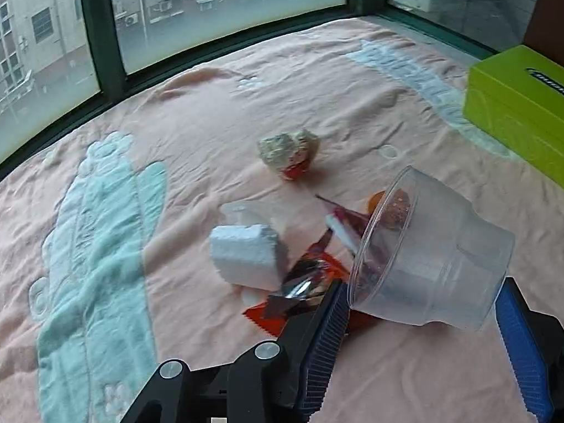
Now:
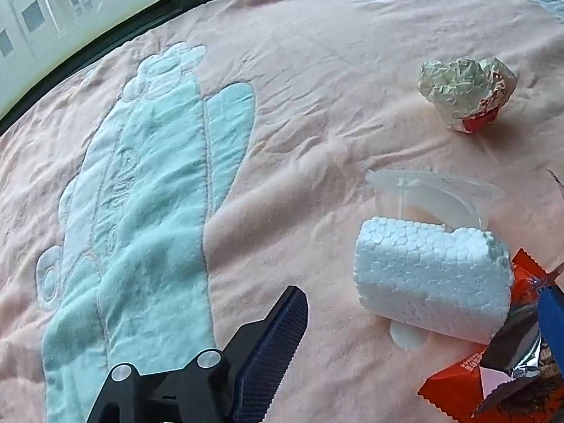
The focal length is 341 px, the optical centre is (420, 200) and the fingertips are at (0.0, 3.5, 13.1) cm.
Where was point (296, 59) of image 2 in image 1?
[191, 142]
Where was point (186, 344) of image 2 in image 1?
[133, 317]
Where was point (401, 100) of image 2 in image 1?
[253, 164]
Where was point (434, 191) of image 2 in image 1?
[253, 213]
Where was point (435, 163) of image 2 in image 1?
[270, 200]
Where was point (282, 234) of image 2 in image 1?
[184, 251]
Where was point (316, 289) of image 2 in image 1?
[202, 276]
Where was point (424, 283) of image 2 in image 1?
[237, 254]
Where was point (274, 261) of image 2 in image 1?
[180, 265]
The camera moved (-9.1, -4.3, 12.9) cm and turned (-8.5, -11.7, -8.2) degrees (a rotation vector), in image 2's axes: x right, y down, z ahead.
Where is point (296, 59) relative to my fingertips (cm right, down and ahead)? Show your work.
Same point in image 1: (191, 142)
Lens distortion: too large to triangulate
Depth by eye ≈ 26.7 cm
Right of the camera ≈ -10.9 cm
Down from the camera ≈ -12.4 cm
From the fingertips = (right, down, depth) - fingertips = (-10.9, -12.4, 26.7) - (0.0, 3.5, 13.1) = (-10.9, -15.9, 13.6) cm
Is that point where the fingertips would close? no
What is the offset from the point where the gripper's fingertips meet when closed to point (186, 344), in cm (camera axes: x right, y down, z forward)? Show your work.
Same point in image 1: (133, 317)
Lens distortion: noticeable, but triangulation still works here
With the camera's turn undone = (133, 317) rotated by (8.5, 11.7, 8.2) degrees = (234, 221)
Parallax in y = 221 - 344 = -123 px
Pixels from centre = 221 - 200 = 21 px
Depth = (focal length · move down - pixels from centre · move ahead) / parallax = (341 · (-4.3) - 21 · 12.9) / (-123) = (-1466.3 - 270.9) / (-123) = -1737.2 / (-123) = 14.1 cm
Right of the camera ≈ -12.7 cm
Down from the camera ≈ 7.9 cm
From the fingertips = (right, down, depth) - fingertips = (-12.7, 7.9, 14.1) - (0.0, 3.5, 13.1) = (-12.7, 4.4, 1.0) cm
Is that point where the fingertips would close? no
